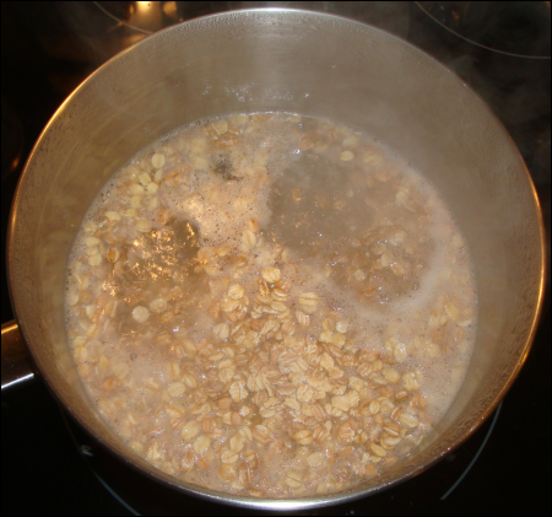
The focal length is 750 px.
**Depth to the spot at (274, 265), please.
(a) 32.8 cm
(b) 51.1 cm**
(a)

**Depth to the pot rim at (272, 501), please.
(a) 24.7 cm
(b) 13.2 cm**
(a)

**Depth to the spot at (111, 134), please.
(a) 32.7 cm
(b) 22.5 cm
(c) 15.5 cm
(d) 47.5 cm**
(a)

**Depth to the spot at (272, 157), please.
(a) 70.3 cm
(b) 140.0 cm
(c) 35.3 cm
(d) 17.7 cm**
(c)

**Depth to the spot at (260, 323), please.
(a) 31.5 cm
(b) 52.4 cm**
(a)

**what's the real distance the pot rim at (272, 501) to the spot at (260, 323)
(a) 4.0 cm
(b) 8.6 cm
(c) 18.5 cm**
(b)

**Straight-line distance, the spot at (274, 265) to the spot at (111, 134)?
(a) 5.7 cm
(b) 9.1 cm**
(b)

